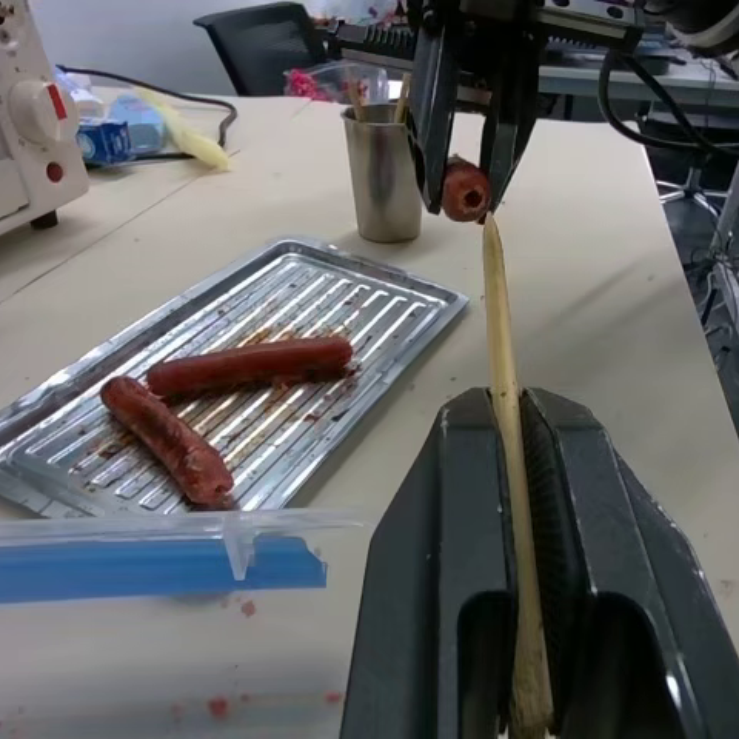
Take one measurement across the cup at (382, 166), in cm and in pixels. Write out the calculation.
Real span ≈ 9.7 cm
Endpoints: (374, 105), (393, 241)
Apparent span = √((393 - 374)² + (241 - 105)²) = 137 px
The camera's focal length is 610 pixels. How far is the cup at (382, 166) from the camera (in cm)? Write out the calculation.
Depth = focal length · real span / apparent span = 610 · 9.7 / 137 = 43.2 cm
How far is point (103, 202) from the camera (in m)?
0.485
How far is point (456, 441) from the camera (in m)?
0.076
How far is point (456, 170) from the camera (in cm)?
18.9
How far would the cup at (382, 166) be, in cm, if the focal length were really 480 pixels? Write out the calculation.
Depth = focal length · real span / apparent span = 480 · 9.7 / 137 = 34.0 cm
